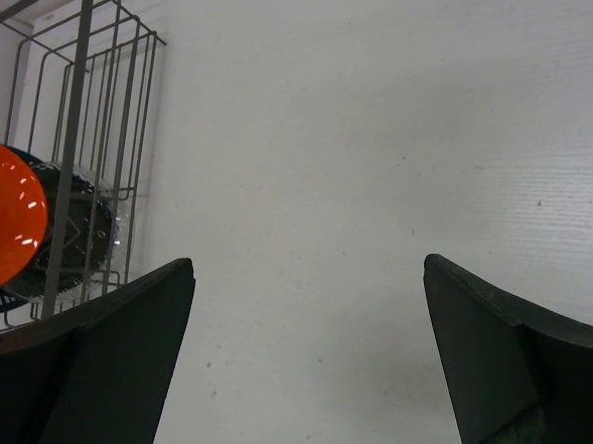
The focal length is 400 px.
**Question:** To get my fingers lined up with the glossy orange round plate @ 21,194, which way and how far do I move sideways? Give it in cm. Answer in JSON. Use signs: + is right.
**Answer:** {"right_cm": -29.2}

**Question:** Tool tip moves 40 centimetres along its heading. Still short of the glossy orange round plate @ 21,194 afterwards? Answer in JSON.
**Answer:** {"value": false}

